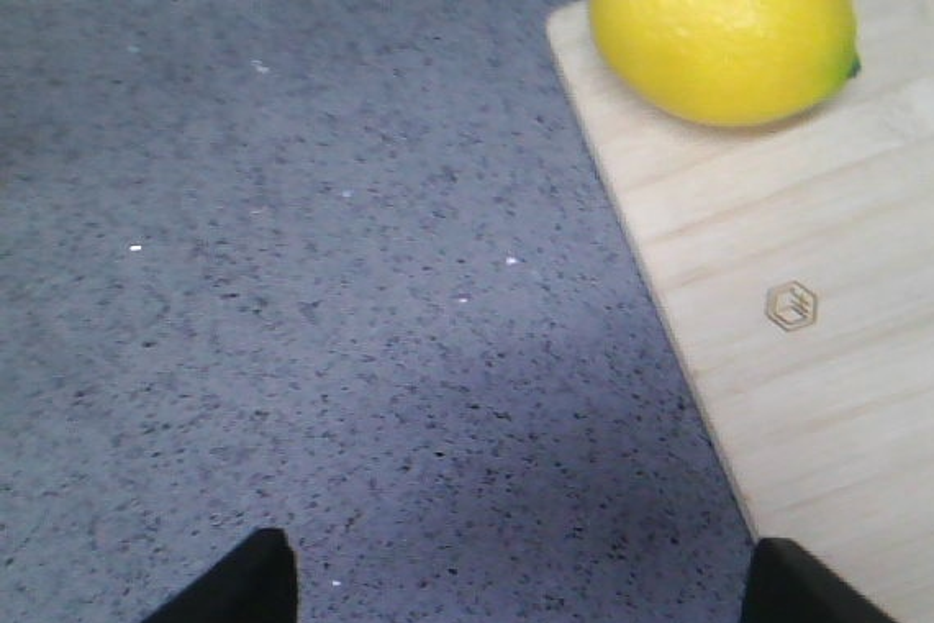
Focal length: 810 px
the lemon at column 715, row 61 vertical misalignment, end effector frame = 70 millimeters up
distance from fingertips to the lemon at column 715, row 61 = 186 millimeters
